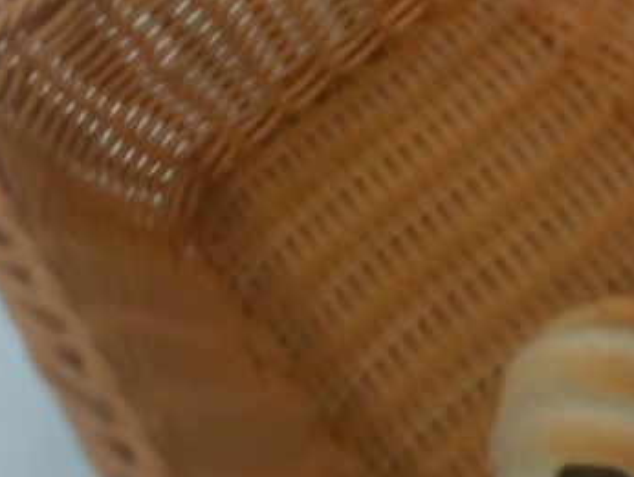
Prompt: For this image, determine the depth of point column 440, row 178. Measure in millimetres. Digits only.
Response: 336

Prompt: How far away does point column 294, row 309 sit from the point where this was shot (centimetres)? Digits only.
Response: 33.5

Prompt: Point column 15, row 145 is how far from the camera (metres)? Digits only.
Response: 0.291

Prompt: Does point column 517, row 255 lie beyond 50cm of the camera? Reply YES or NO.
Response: NO

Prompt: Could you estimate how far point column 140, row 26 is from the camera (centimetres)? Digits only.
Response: 30.2

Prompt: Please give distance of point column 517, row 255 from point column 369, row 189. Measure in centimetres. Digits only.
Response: 4.9

